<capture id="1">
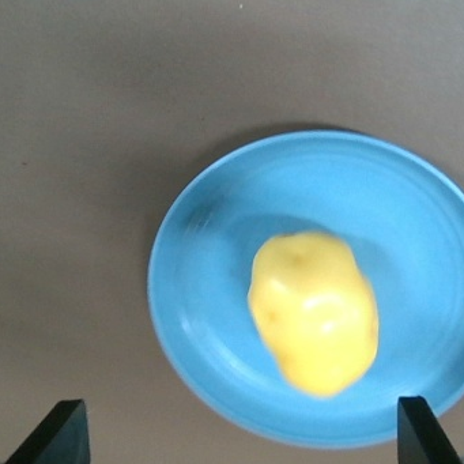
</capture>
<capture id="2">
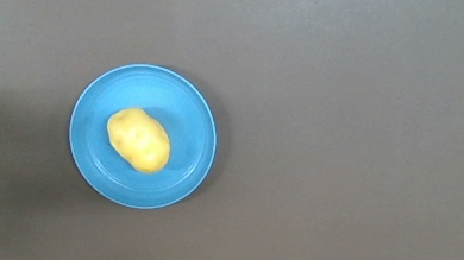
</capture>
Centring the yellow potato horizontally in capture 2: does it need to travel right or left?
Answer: Right
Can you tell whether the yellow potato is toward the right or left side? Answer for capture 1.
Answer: Right
